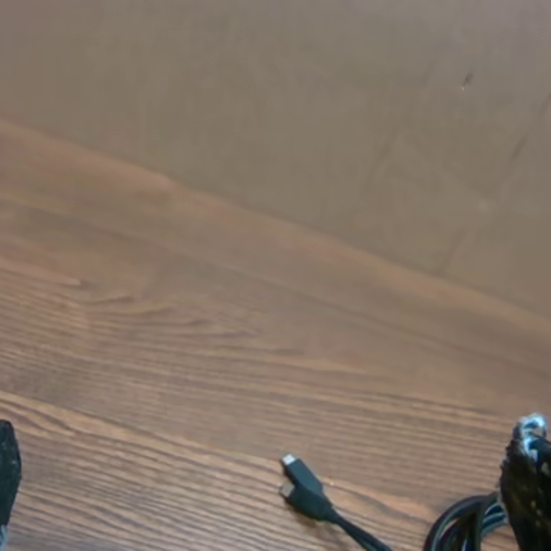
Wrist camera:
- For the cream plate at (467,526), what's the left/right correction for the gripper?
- I can't find the cream plate in this picture.
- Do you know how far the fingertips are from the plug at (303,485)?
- 0.218 m
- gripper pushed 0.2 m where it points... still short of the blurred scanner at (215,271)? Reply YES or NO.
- I'd need a view that shows the blurred scanner, and this one doesn't.
